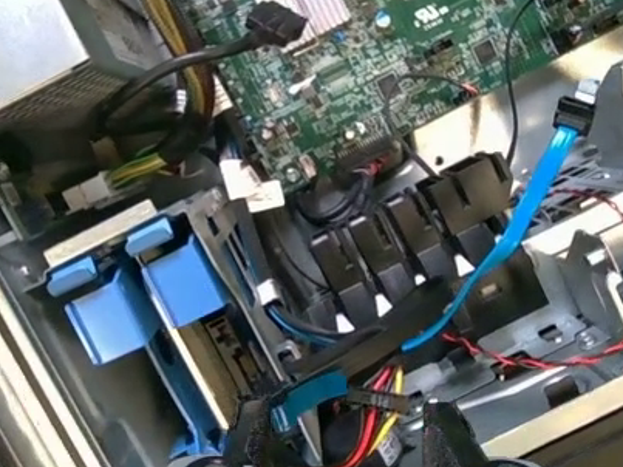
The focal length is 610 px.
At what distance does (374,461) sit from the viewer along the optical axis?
24.9 cm

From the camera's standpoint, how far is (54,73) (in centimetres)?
20.1

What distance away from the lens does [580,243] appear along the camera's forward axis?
24.3 cm

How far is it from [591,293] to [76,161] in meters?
0.245

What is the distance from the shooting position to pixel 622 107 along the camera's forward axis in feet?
0.925

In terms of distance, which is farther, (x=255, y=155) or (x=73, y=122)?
(x=255, y=155)

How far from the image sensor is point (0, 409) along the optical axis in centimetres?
39.8

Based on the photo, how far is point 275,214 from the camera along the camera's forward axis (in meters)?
0.364

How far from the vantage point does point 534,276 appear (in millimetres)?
285

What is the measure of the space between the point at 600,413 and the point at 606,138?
0.494 ft

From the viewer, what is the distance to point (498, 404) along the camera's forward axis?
0.261 m

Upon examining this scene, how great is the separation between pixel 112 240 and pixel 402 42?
0.685 feet

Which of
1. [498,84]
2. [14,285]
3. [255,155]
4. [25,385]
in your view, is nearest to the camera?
[14,285]

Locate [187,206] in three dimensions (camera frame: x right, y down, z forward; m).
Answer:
(-0.047, -0.010, 0.229)

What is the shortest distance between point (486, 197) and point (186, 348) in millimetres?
152

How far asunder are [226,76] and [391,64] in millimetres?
96

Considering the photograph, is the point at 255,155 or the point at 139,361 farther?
the point at 255,155

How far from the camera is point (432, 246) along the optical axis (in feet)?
0.947

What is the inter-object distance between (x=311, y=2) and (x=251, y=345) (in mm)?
197

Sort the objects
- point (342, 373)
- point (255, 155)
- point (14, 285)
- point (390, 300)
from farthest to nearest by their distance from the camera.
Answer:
point (255, 155)
point (390, 300)
point (14, 285)
point (342, 373)

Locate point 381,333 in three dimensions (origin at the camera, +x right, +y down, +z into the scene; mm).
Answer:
(23, 33, 206)

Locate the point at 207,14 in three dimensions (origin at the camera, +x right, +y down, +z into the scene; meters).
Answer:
(-0.059, -0.126, 0.339)

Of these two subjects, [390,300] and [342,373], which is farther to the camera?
[390,300]
